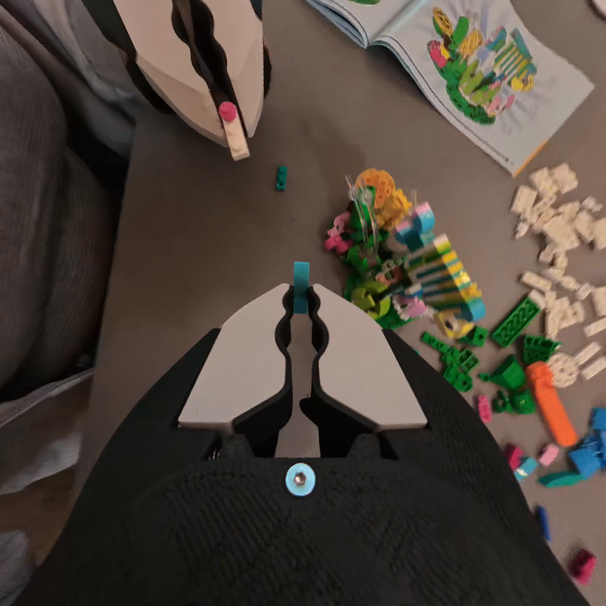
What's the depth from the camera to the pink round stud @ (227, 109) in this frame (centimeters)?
About 11.6 centimeters
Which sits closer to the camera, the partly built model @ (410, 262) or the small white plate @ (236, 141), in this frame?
The small white plate
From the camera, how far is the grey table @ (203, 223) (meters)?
About 0.233 meters
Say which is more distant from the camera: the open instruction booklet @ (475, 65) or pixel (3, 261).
The open instruction booklet @ (475, 65)
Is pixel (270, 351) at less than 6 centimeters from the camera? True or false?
False
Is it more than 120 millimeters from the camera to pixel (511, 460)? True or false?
True
